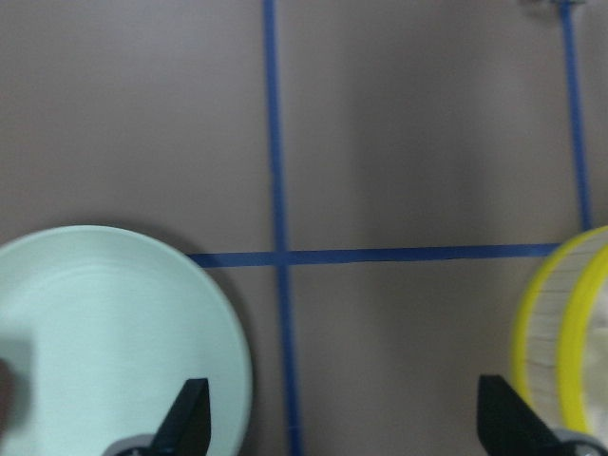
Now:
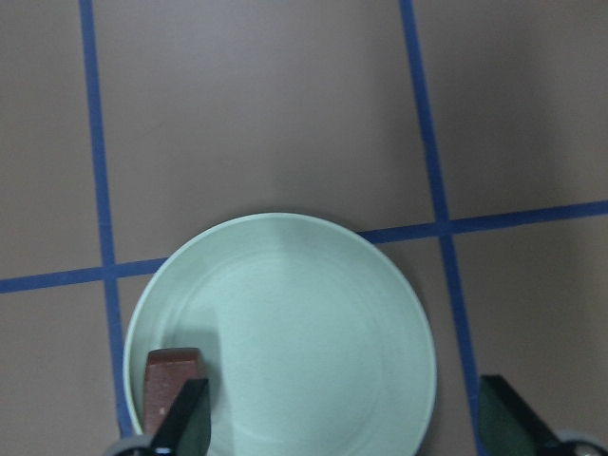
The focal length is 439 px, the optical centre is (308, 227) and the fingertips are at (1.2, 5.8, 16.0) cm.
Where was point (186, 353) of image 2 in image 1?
out of view
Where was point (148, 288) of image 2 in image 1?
out of view
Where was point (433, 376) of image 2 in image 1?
[246, 405]
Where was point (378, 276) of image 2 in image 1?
[203, 299]
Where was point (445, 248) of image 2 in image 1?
[279, 277]
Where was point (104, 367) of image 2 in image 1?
out of view
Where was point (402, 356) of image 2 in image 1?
[220, 383]
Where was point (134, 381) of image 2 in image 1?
out of view
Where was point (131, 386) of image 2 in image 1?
out of view
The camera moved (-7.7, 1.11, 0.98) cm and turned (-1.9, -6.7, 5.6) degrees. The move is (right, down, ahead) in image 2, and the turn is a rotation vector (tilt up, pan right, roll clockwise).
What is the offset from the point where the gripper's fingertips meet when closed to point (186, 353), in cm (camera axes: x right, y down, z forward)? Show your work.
Same point in image 1: out of view, so can't triangulate
Depth ≈ 27.3 cm
Right of the camera = (x − centre x) × depth ÷ focal length = (186 − 308) × 27.3 ÷ 439 = -7.6 cm
Down from the camera = (y − centre y) × depth ÷ focal length = (353 − 227) × 27.3 ÷ 439 = 7.8 cm
Offset = (right, down, depth) − fingertips = (-7.6, 7.8, 27.3) − (1.2, 5.8, 16.0) = (-8.8, 2.0, 11.3) cm
Would the fingertips close on that exact spot? no
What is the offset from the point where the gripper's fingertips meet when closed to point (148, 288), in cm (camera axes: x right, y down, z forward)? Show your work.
Same point in image 1: out of view, so can't triangulate
Depth ≈ 28.5 cm
Right of the camera = (x − centre x) × depth ÷ focal length = (148 − 308) × 28.5 ÷ 439 = -10.4 cm
Down from the camera = (y − centre y) × depth ÷ focal length = (288 − 227) × 28.5 ÷ 439 = 4.0 cm
Offset = (right, down, depth) − fingertips = (-10.4, 4.0, 28.5) − (1.2, 5.8, 16.0) = (-11.6, -1.8, 12.5) cm
Would the fingertips close on that exact spot? no
